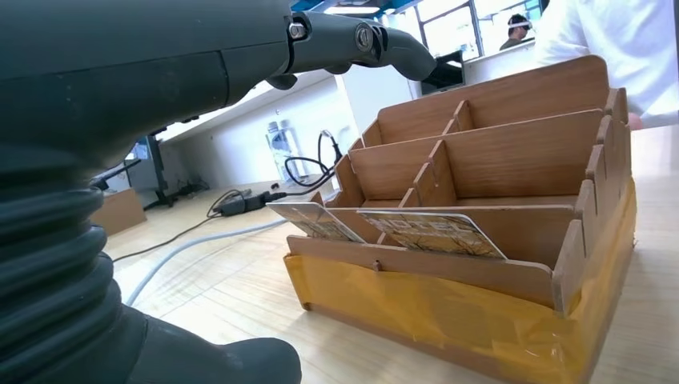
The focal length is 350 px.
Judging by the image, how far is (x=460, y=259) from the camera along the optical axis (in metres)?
0.170

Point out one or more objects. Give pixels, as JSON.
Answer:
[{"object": "cards", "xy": [436, 232]}]
